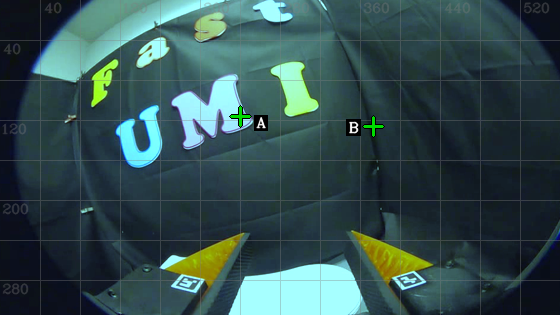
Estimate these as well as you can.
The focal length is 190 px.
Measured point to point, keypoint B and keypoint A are 62.8 centimetres apart.
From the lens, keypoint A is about 82.9 centimetres away.
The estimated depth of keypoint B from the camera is 85.6 centimetres.
